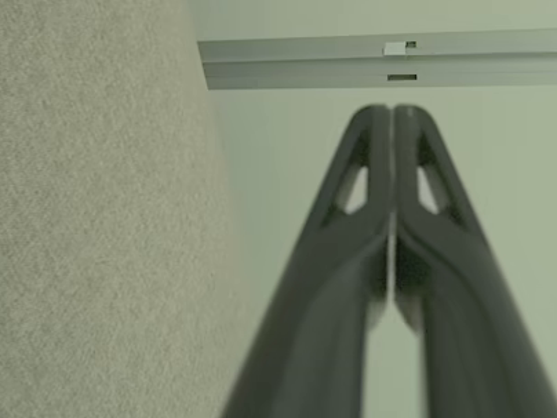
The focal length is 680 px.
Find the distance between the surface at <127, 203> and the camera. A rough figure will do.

~33 centimetres

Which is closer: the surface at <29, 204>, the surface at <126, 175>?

The surface at <29, 204>

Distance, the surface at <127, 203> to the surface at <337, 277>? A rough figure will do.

~26 centimetres

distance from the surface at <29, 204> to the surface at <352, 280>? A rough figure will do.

~20 centimetres

